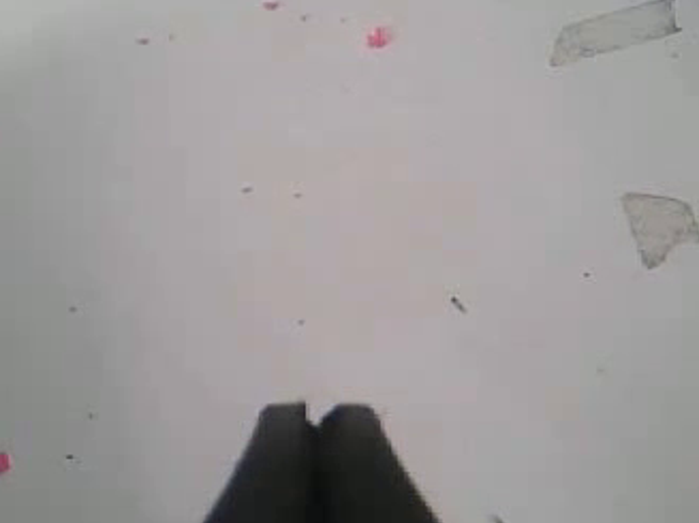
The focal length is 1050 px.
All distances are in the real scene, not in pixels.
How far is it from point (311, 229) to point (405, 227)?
3.5 cm

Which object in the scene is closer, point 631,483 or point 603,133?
point 631,483

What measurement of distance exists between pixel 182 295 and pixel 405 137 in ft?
0.34

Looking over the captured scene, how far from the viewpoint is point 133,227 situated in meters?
0.41

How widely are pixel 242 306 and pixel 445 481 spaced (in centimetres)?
9.8

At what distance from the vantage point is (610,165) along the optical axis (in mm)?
379

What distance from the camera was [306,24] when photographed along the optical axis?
454 mm

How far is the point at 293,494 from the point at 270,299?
0.28 m

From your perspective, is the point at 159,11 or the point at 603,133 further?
the point at 159,11

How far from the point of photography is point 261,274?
1.256 ft

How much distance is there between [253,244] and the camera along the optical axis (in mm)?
391

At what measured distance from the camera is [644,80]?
39.8 cm

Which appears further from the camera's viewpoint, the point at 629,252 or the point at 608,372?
the point at 629,252

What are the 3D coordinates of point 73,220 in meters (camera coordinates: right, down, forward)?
(-0.110, -0.016, 0.417)

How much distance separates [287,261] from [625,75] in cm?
14.6

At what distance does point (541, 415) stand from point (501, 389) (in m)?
0.01

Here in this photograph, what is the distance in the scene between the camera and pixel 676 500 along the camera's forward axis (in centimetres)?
30.9

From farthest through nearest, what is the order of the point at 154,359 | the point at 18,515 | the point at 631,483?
the point at 154,359 > the point at 18,515 > the point at 631,483

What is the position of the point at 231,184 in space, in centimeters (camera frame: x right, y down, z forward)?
(-4.6, -3.0, 41.1)

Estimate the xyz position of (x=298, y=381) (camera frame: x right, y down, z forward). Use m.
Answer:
(-0.017, 0.040, 0.355)

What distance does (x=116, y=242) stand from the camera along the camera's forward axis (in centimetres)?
40.5

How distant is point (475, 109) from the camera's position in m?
0.41

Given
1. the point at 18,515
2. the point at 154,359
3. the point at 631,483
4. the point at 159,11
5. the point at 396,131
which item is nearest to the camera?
the point at 631,483
